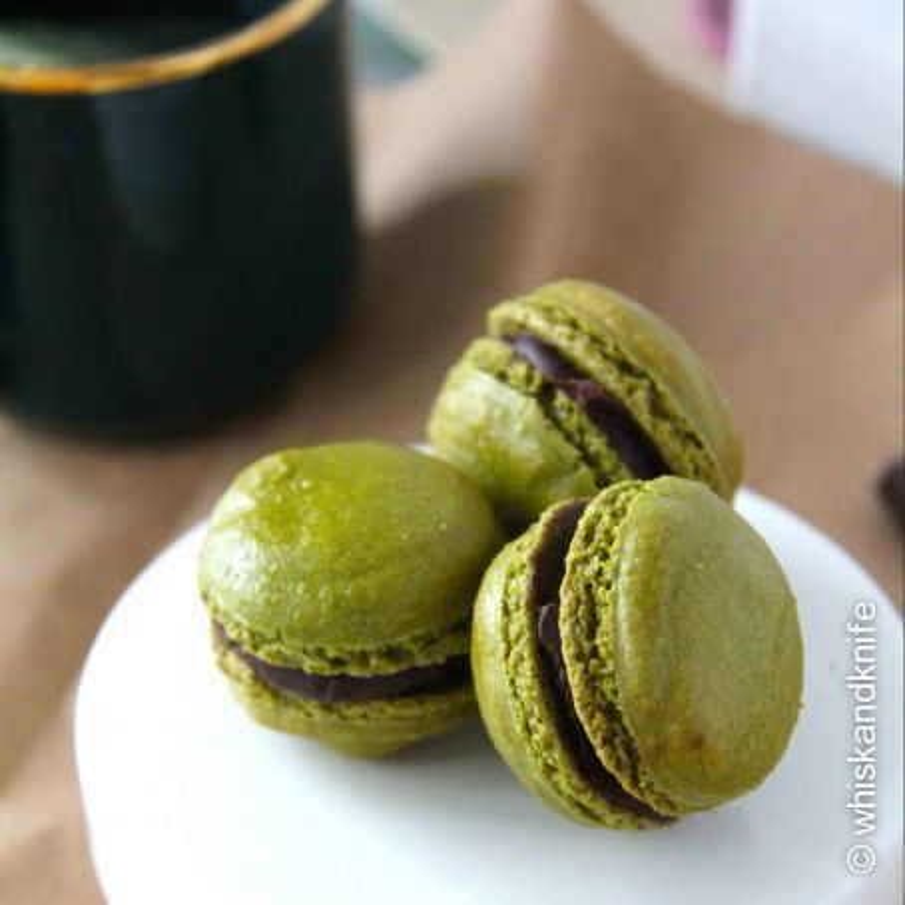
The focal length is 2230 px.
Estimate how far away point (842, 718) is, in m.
0.324
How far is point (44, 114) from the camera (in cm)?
39.7
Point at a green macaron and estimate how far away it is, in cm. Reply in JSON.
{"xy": [636, 656], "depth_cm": 27.7}
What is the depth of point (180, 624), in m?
0.344
